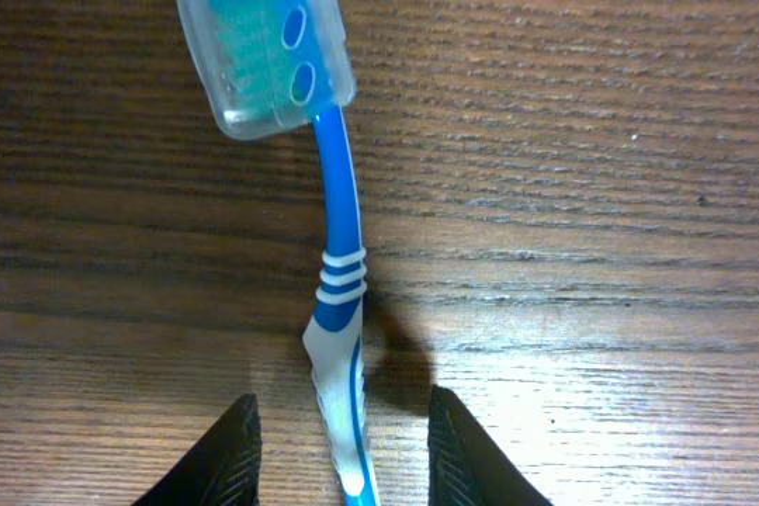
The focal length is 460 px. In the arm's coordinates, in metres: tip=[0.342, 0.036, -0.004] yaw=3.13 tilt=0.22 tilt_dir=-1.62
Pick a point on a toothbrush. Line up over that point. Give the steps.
Toothbrush: at (266, 44)
Where the gripper would land: (325, 412)
Offset right in the image ≈ -0.009 m
Offset up in the image ≈ 0.071 m
Image right, in the arm's axes = (cos(yaw), sin(yaw)) = (cos(3.13), sin(3.13)) = (-1.000, 0.012)
Image up, in the arm's axes = (-sin(yaw), cos(yaw)) = (-0.012, -1.000)
Move = offset right × image right + offset up × image up = -0.009 × (-1.000, 0.012) + 0.071 × (-0.012, -1.000) = (0.008, -0.071) m
Target = tip + move = (0.342, 0.036) + (0.008, -0.071) = (0.350, -0.035) m
Distance to move = √(0.008² + (-0.071)²) = 0.071 m
Lined up to begin with (within 0.02 m)? 0.071 ≥ 0.02, so no
